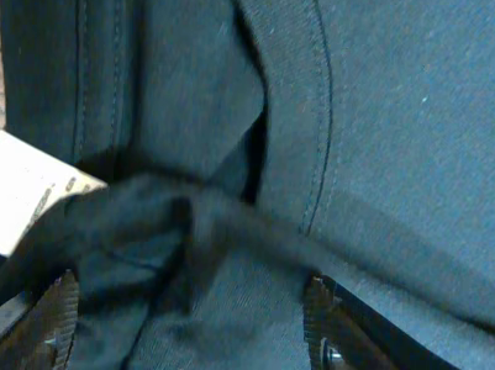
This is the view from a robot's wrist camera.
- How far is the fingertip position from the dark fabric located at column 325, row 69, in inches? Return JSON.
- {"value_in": 2.7}
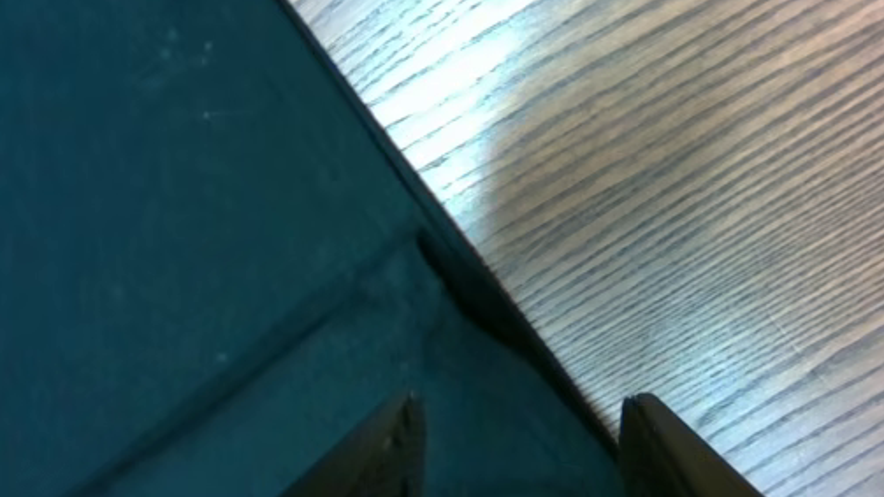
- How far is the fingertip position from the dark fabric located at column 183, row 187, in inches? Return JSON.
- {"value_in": 6.5}
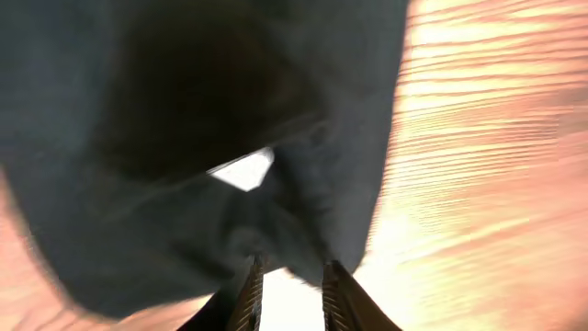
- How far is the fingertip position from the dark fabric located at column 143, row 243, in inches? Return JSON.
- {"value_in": 6.6}
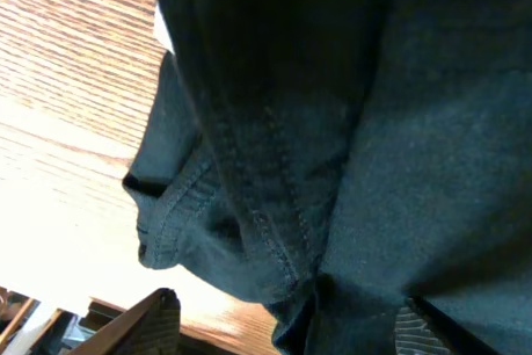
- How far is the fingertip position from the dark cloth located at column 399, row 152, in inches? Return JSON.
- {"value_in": 1.9}
